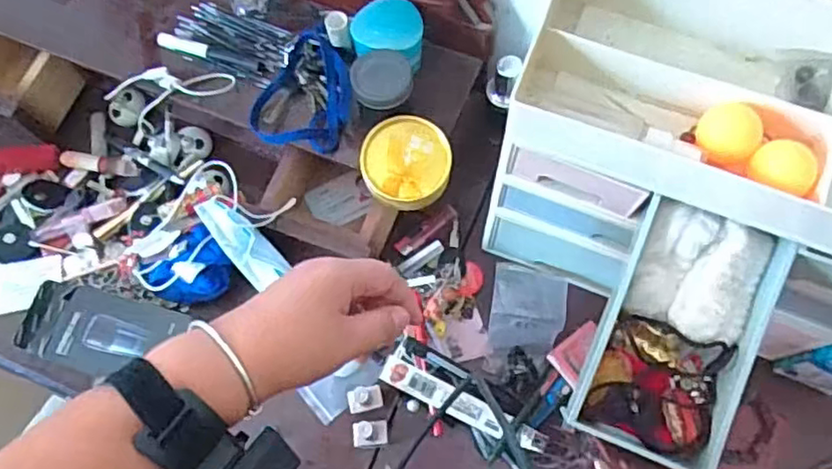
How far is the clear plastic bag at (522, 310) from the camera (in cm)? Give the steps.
Edge pixels: (528, 268), (529, 355)
Real size ≈ 8.8 cm
Size in pixels = √((529 - 528)² + (355 - 268)²) = 87 px
Focal length ≈ 640 px
Depth = focal length · real size / size in pixels = 640 · 8.8 / 87 = 64.7 cm
